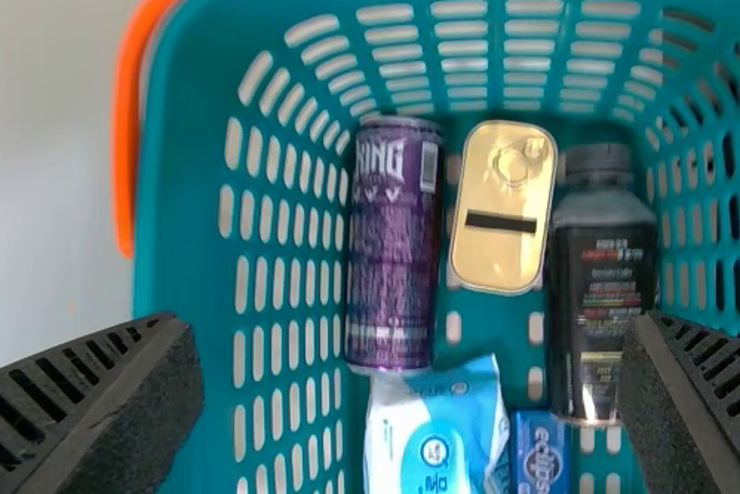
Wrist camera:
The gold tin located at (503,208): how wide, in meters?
Just about 0.057 m.
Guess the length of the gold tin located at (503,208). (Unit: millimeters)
Maybe 104 mm.
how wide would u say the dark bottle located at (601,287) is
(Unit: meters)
Roughly 0.063 m.
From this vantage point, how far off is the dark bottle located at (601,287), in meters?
0.327 m, roughly.
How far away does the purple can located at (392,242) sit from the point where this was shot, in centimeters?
I'd say 34.5 cm.
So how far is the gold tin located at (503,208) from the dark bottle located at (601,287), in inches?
The distance is about 2.9 in.
